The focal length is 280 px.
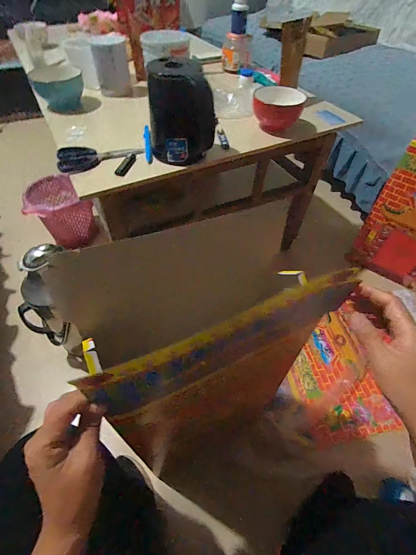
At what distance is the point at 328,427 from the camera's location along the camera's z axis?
0.798 m

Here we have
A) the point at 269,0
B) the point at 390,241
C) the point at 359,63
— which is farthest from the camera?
the point at 269,0

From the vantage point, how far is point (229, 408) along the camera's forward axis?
82.7 centimetres

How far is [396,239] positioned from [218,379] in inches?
31.77

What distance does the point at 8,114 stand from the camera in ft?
6.008

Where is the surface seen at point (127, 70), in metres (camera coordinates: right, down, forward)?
(-0.248, -0.638, 0.872)

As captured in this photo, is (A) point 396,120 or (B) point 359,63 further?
(B) point 359,63

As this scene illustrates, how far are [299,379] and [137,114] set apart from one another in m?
0.976

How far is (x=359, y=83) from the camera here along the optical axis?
1254 mm

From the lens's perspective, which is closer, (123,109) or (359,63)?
(123,109)

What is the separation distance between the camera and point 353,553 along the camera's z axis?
0.517 meters

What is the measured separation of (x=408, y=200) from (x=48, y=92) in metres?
1.142

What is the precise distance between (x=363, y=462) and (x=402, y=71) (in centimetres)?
152.9

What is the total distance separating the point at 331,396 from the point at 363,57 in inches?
60.31

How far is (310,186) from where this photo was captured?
1.001 metres

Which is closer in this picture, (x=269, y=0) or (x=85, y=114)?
(x=85, y=114)

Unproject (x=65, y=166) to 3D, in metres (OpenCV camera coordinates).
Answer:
(-0.313, -0.243, 0.620)

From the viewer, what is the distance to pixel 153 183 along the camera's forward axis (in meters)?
0.636

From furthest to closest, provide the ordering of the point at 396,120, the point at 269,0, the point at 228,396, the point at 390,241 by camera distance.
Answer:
the point at 269,0 > the point at 396,120 > the point at 390,241 > the point at 228,396

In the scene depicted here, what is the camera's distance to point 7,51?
173.7cm

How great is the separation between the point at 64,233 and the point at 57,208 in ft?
0.376

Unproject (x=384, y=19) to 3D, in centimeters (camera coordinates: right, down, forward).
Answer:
(99.0, -145.2, 158.9)

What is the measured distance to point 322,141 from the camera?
2.928 feet
